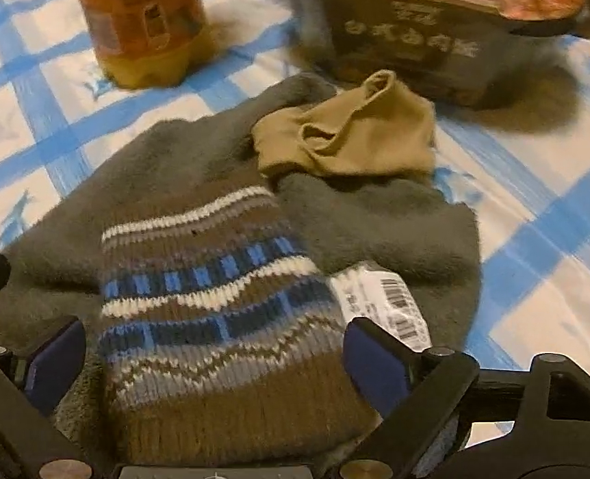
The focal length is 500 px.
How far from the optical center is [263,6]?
38.5cm

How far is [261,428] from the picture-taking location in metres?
0.149

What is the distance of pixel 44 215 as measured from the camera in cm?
27.1

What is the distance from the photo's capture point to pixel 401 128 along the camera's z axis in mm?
266

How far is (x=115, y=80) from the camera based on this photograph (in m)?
0.338

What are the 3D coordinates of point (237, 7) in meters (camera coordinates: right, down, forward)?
(-0.043, -0.190, 0.388)

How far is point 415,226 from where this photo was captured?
0.247 m

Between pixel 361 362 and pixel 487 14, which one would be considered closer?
pixel 361 362

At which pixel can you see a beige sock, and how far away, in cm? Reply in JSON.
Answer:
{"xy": [343, 133], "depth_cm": 26.0}

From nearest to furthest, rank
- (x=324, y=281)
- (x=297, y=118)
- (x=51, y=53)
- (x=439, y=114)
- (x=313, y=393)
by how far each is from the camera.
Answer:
(x=313, y=393) < (x=324, y=281) < (x=297, y=118) < (x=439, y=114) < (x=51, y=53)

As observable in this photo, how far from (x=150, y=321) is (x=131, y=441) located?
47 millimetres

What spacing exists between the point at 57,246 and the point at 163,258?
0.226 feet

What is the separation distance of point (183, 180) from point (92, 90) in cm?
12.6

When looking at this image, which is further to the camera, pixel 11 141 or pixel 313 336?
pixel 11 141

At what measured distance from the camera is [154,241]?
220 millimetres

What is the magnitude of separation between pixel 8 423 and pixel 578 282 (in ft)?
0.844

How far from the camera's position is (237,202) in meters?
0.237

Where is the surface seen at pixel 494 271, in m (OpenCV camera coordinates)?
(0.101, 0.017, 0.244)
